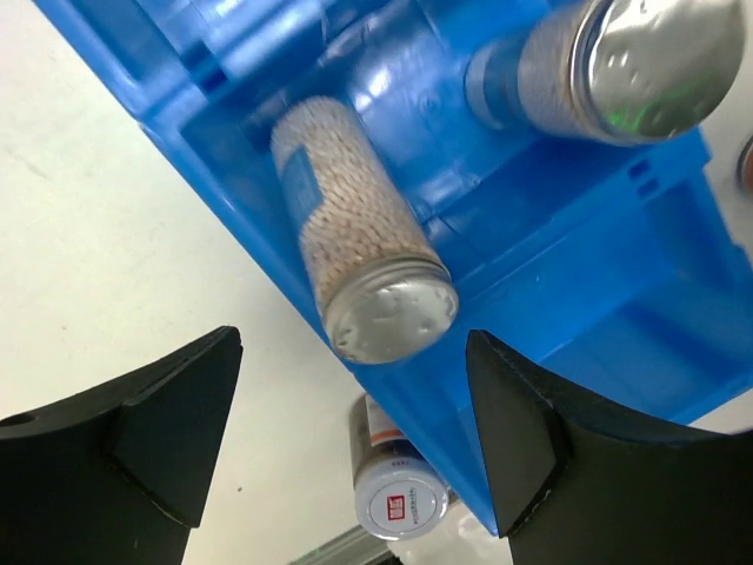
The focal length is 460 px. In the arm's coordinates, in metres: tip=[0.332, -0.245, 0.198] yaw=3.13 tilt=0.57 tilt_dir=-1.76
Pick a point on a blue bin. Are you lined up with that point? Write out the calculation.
Blue bin: pixel (586, 252)
Where the gripper would land: (345, 304)
Error right in the picture ≈ 0.190 m
Error up in the picture ≈ -0.023 m (measured parallel to the ground, though from here the point appears above the landing spot)
Picture right, in the arm's axes = (cos(yaw), sin(yaw)) = (cos(3.13), sin(3.13)) = (-1.000, 0.012)
Picture up, in the arm's axes = (-sin(yaw), cos(yaw)) = (-0.012, -1.000)
Move = error right · picture right + error up · picture up = 0.190 · (-1.000, 0.012) + (-0.023) · (-0.012, -1.000) = (-0.190, 0.025) m
Target = tip + move = (0.332, -0.245) + (-0.190, 0.025) = (0.142, -0.220) m
Distance to move = √((-0.190)² + 0.025²) = 0.192 m
Lined up (within 0.02 m)? 0.192 ≥ 0.02, so no
